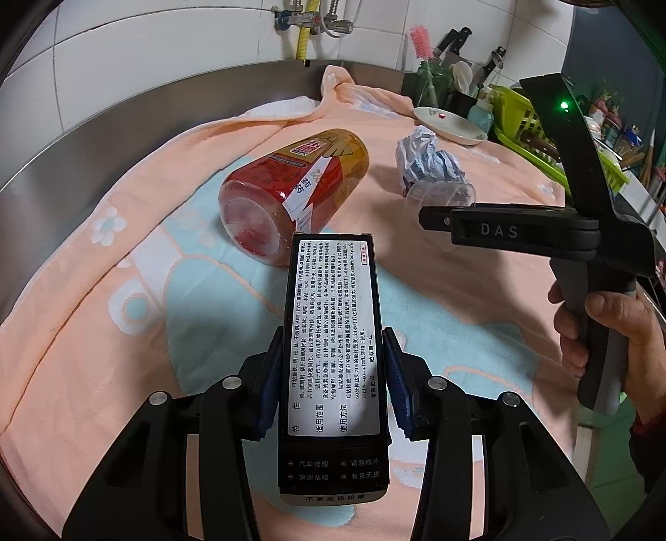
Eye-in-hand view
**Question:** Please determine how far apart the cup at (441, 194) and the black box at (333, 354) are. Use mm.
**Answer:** 185 mm

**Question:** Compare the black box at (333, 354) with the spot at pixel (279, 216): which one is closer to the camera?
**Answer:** the black box at (333, 354)

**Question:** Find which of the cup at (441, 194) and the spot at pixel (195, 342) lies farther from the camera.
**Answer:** the cup at (441, 194)

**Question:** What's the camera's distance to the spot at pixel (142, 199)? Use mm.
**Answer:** 189 mm

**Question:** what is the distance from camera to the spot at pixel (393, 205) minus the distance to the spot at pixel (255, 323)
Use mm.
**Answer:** 103 mm

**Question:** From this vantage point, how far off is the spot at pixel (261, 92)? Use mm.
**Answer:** 341 mm

